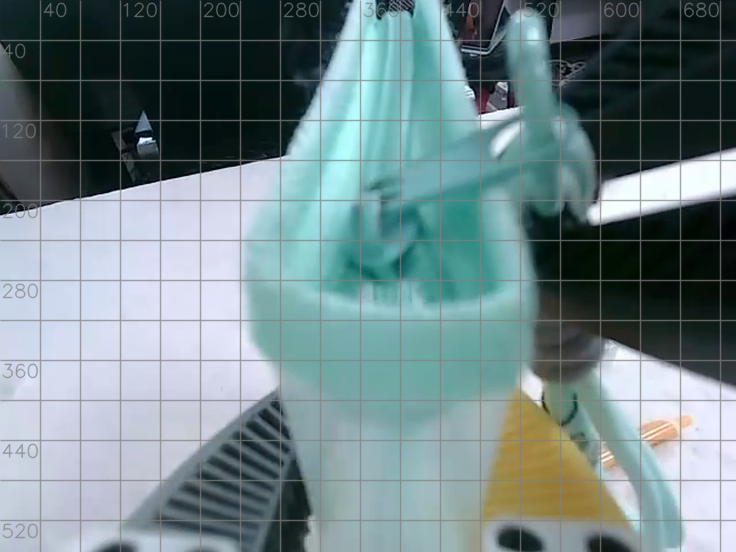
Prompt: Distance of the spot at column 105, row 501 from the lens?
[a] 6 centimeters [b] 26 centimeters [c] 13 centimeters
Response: b

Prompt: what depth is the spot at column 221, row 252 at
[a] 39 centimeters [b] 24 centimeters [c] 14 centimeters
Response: a

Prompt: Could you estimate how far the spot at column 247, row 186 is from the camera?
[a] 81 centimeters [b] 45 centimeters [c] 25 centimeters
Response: b

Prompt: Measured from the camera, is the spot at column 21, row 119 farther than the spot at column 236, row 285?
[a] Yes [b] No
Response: a

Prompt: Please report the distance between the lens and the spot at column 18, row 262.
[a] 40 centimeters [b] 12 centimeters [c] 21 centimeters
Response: a

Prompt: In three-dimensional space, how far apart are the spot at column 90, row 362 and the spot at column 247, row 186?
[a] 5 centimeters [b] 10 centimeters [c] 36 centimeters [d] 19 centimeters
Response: d

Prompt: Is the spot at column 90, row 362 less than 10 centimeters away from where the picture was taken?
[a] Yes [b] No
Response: b

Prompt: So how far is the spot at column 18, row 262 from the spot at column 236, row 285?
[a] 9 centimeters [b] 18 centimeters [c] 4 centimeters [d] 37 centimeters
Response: b

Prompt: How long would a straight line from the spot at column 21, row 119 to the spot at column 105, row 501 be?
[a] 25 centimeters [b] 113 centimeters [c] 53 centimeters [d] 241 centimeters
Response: b

